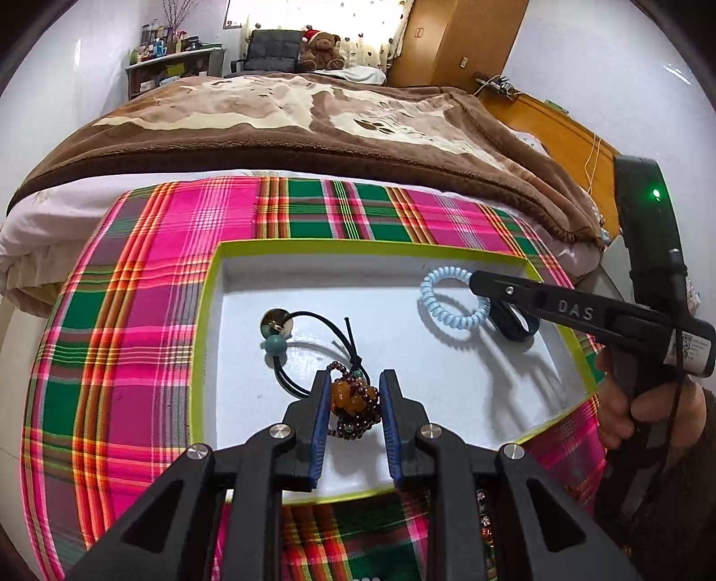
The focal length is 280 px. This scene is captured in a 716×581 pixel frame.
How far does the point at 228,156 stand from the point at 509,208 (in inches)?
21.26

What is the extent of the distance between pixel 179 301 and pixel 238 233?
0.080 m

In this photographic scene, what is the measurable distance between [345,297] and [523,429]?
0.164 metres

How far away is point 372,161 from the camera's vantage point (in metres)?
0.401

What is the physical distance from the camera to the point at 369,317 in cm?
18.7

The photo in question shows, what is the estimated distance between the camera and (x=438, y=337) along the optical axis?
190 millimetres

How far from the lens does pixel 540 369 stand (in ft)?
0.640

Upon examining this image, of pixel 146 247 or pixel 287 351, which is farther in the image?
pixel 146 247

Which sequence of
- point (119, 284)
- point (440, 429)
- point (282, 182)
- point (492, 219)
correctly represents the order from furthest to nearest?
point (492, 219)
point (282, 182)
point (119, 284)
point (440, 429)

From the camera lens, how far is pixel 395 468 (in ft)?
0.225

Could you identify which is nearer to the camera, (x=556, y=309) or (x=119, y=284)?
(x=556, y=309)

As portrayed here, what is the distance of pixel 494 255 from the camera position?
0.224 meters

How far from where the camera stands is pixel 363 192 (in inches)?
11.26

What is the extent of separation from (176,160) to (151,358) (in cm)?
35.3

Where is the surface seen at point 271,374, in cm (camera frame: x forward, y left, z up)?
(14.9, 4.6, -3.8)

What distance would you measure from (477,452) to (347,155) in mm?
431

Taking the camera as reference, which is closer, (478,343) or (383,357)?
(383,357)

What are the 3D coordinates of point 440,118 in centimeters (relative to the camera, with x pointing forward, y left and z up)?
(107.5, -42.7, 93.6)

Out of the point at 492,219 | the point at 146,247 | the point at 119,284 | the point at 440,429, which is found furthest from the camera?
the point at 492,219

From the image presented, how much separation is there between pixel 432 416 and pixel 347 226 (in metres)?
0.177

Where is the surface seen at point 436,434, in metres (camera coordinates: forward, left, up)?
(0.076, -0.026, -0.039)

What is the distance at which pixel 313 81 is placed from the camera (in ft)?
3.664

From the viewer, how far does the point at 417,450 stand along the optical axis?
0.073 m
